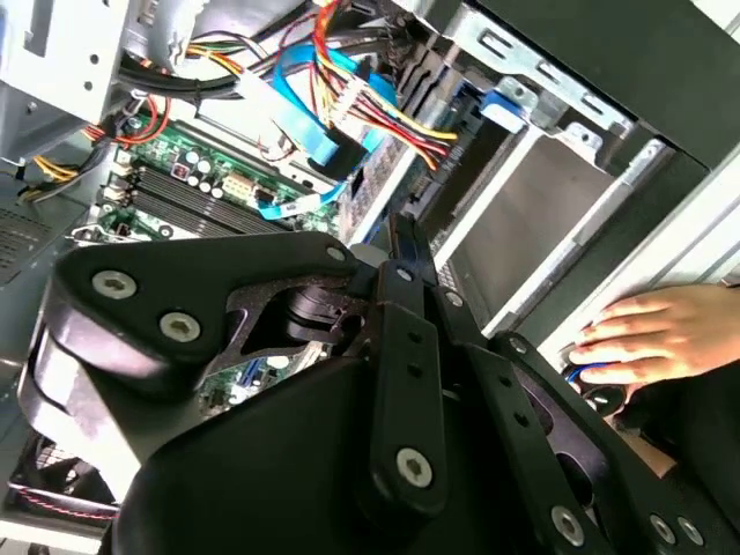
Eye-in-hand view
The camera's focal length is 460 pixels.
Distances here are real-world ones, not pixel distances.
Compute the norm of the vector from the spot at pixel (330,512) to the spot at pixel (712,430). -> 64.2 centimeters.
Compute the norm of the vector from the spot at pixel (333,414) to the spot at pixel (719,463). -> 64.2 centimeters.
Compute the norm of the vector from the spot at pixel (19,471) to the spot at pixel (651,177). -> 41.2 centimeters.
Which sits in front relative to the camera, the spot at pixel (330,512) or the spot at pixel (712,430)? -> The spot at pixel (330,512).
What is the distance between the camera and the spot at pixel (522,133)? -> 19.3 centimeters.
